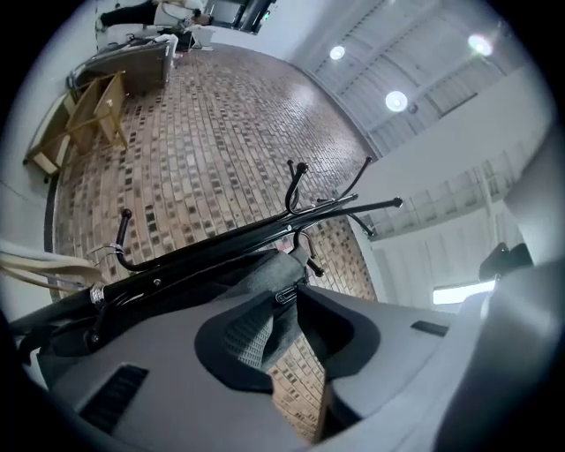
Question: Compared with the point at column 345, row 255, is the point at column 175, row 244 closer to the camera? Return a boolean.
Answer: True

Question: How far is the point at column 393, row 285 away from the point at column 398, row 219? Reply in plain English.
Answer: That's roughly 0.87 meters.

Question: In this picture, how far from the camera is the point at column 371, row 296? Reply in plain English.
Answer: 1.19 meters or so.

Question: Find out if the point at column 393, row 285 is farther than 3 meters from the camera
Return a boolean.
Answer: False

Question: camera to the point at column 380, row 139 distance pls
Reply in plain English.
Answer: The camera is 2.97 meters from the point at column 380, row 139.

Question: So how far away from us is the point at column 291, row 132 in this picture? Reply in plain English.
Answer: Looks like 1.31 meters.

